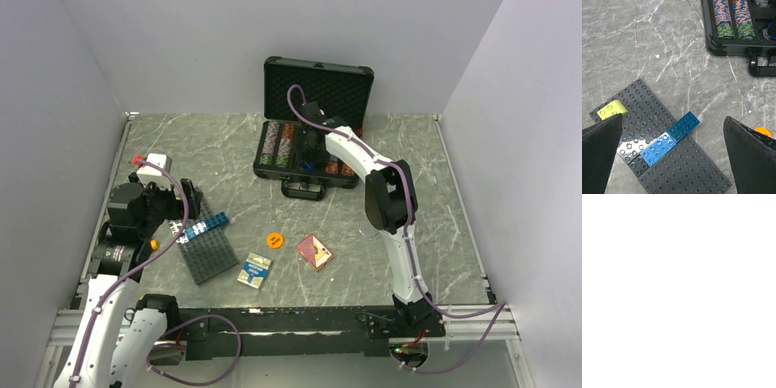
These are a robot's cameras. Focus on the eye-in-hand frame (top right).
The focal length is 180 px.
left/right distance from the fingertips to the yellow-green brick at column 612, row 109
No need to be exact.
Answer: Maybe 5 in left.
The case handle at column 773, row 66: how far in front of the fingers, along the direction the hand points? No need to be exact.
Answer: 10 in forward.
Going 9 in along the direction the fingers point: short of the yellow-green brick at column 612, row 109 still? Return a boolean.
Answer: false
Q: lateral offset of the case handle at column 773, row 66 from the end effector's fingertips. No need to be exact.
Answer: Around 9 in right.
